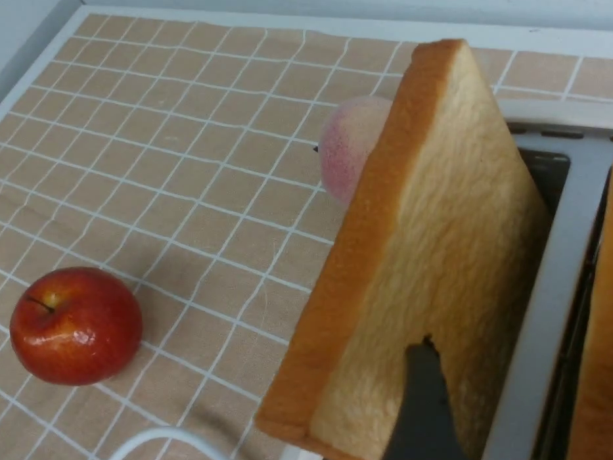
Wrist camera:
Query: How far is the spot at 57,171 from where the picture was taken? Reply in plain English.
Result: The image puts the spot at 57,171 at a depth of 61 centimetres.
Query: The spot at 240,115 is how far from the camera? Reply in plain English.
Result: The estimated depth of the spot at 240,115 from the camera is 55 centimetres.
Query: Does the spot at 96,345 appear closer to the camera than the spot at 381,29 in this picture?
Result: Yes
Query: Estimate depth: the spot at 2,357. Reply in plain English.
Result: The spot at 2,357 appears at a camera distance of 50 centimetres.
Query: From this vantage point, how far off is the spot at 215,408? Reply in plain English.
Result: Looking through the camera, the spot at 215,408 is about 39 centimetres away.
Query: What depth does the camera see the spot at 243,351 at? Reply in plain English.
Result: The spot at 243,351 has a depth from the camera of 41 centimetres.
